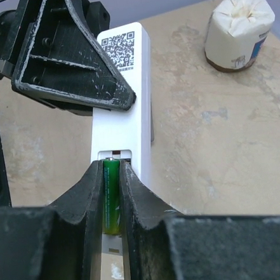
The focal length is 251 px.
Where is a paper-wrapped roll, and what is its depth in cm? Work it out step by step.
Position in the image: (239, 25)
Opposite edges: (210, 18), (262, 44)
Size in the image = √((262 − 210)² + (44 − 18)²) = 58 px
Physical size ≈ 11.9 cm
Distance = focal length × physical size / size in the image = 251 × 11.9 / 58 = 51.5 cm
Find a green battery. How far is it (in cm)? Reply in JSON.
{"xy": [110, 199], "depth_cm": 13.8}
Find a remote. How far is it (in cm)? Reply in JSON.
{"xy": [120, 130], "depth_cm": 15.5}
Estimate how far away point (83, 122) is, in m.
0.530
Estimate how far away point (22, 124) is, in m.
0.539
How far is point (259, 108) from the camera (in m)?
0.518
